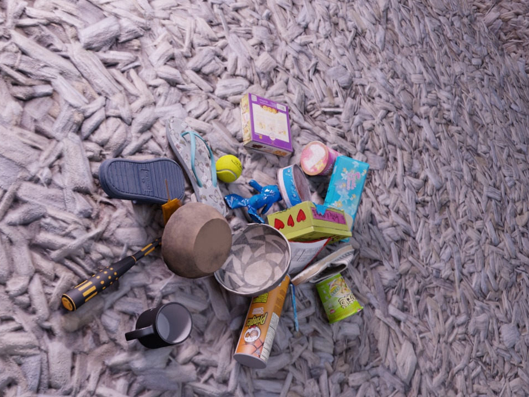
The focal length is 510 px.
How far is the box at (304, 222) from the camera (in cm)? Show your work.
Edge pixels: (267, 219), (347, 223)
Real span ≈ 19.9 cm
Span in the image = √((347 - 267)² + (223 - 219)²) = 80 px
Distance = focal length × real span / span in the image = 510 × 19.9 / 80 = 126.9 cm
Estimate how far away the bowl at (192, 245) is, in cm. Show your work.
Edge pixels: (196, 202), (196, 278)
Real span ≈ 16.1 cm
Span in the image = 278 - 202 = 76 px
Distance = focal length × real span / span in the image = 510 × 16.1 / 76 = 108.0 cm
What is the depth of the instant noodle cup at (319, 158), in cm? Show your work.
Edge pixels: (301, 152), (332, 167)
Real span ≈ 9.9 cm
Span in the image = √((332 - 301)² + (167 - 152)²) = 34 px
Distance = focal length × real span / span in the image = 510 × 9.9 / 34 = 148.5 cm
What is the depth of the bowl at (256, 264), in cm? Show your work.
Edge pixels: (273, 227), (239, 295)
Real span ≈ 17.1 cm
Span in the image = √((273 - 239)² + (295 - 227)²) = 76 px
Distance = focal length × real span / span in the image = 510 × 17.1 / 76 = 114.8 cm
